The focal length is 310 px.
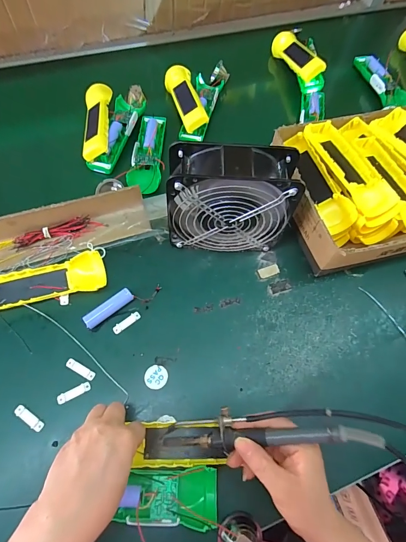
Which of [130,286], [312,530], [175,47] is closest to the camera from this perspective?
[312,530]

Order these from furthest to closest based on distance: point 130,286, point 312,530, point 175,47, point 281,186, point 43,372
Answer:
point 175,47
point 130,286
point 43,372
point 281,186
point 312,530

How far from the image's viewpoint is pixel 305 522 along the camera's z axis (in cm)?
26.7

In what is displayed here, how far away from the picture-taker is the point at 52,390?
0.36 metres

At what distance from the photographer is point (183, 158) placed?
1.177 feet

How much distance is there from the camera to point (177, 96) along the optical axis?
0.58 m

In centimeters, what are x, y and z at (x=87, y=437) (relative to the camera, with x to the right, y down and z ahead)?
(-9.9, 14.2, 26.9)

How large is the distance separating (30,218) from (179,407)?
0.31m

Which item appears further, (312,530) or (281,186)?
(281,186)

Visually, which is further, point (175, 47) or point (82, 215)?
point (175, 47)

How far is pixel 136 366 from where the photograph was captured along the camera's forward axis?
0.38m

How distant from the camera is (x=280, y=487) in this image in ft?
0.88

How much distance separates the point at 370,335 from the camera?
41.9cm

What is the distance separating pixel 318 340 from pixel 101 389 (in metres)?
0.28

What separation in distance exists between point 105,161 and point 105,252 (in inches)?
6.73

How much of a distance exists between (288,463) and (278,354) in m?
0.14

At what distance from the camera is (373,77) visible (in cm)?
64.9

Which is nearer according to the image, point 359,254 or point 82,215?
point 359,254

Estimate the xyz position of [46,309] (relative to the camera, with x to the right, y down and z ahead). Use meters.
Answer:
(-0.204, 0.050, 0.410)

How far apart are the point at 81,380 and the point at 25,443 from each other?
82 millimetres

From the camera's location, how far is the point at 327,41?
0.89 meters

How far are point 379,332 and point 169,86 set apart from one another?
1.842 feet

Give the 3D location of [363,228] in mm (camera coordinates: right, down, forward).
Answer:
(212, -56, 415)
